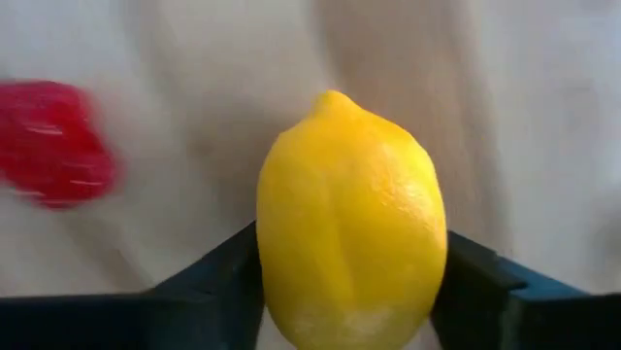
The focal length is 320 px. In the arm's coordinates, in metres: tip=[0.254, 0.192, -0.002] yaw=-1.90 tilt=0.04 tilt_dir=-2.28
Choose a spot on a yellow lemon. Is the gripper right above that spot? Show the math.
Yellow lemon: pixel (351, 224)
Where the gripper would land: (346, 230)
Error right in the picture ~ -0.003 m
Error up in the picture ~ 0.022 m
Picture right, in the arm's axes = (cos(yaw), sin(yaw)) = (cos(-1.90), sin(-1.90)) = (-0.323, -0.946)
Picture up, in the arm's axes = (-sin(yaw), cos(yaw)) = (0.946, -0.323)
Move = error right * picture right + error up * picture up = -0.003 * (-0.323, -0.946) + 0.022 * (0.946, -0.323) = (0.022, -0.004) m
Target = tip + move = (0.254, 0.192) + (0.022, -0.004) = (0.276, 0.188) m
Distance to move = sqrt(0.022**2 + (-0.004)**2) = 0.022 m
Lined up (within 0.02 m)? 0.022 >= 0.02, so no
